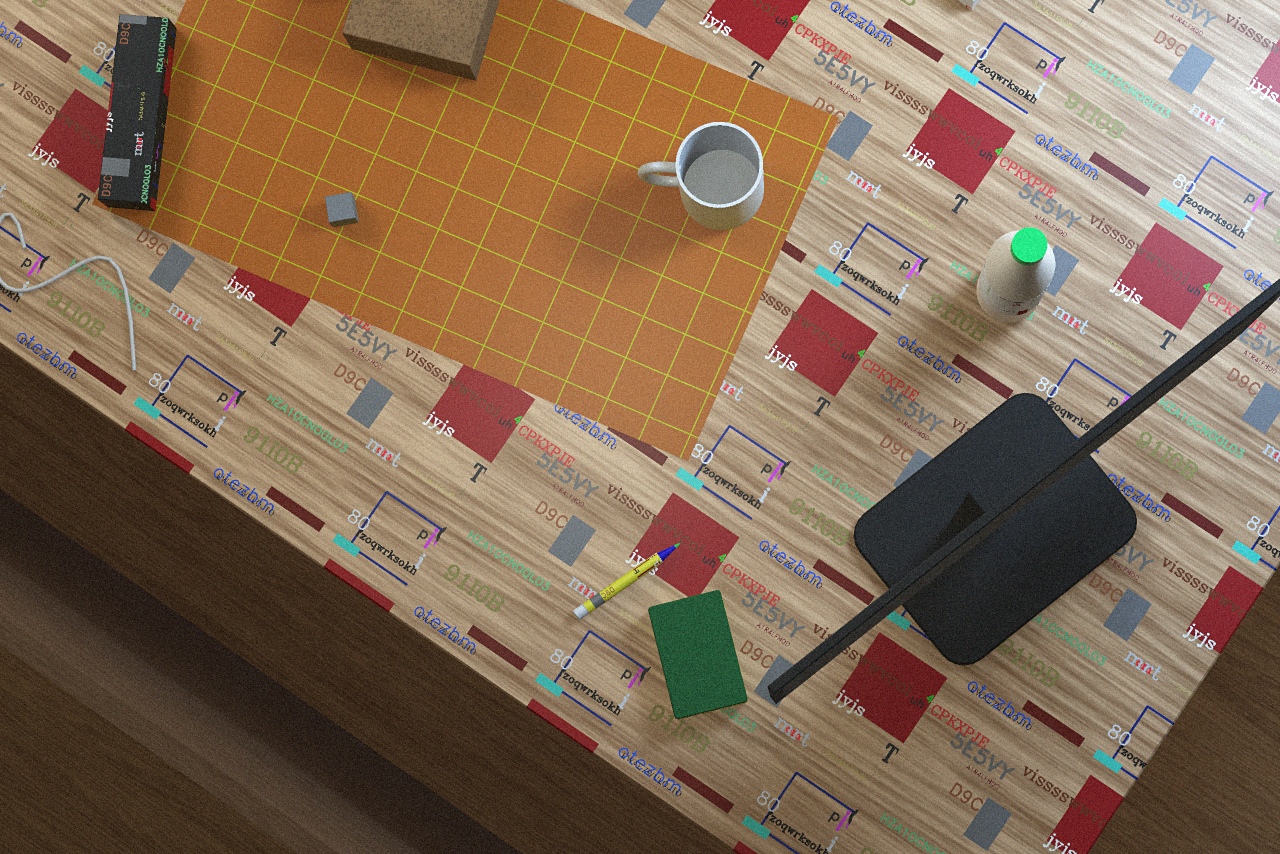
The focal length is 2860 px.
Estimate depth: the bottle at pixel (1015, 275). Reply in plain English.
Relative to the camera, the bottle at pixel (1015, 275) sits at a depth of 2.5 m.

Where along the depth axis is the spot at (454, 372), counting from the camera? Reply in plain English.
The camera sees the spot at (454, 372) at a depth of 2.7 m.

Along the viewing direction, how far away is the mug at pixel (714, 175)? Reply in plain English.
The range from the camera to the mug at pixel (714, 175) is 2.7 m.

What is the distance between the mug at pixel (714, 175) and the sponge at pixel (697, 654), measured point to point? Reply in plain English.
A straight line from the mug at pixel (714, 175) to the sponge at pixel (697, 654) would be 0.4 m long.

